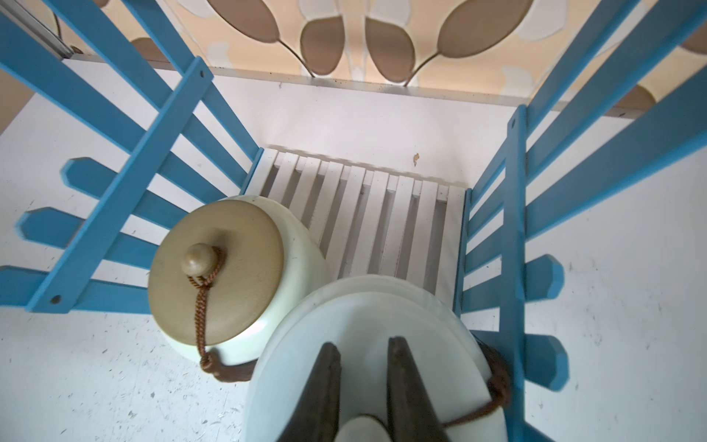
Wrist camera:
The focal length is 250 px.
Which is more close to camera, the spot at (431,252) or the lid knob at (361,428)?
lid knob at (361,428)
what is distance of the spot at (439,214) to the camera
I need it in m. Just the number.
0.307
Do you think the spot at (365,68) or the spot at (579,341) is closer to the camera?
spot at (579,341)
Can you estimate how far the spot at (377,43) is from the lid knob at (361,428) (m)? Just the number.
0.398
